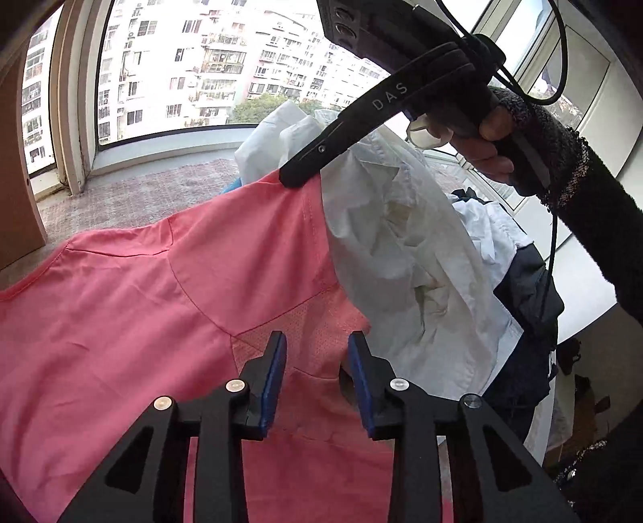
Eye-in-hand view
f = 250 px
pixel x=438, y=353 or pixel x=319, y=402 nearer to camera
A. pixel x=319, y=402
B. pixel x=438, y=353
A. pixel x=319, y=402
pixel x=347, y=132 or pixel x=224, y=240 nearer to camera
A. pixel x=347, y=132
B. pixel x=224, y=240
A. pixel x=347, y=132
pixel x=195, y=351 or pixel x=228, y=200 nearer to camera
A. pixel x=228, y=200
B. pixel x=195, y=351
B. pixel x=195, y=351
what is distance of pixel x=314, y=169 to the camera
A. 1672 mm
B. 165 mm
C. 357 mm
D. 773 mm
B. 165 mm
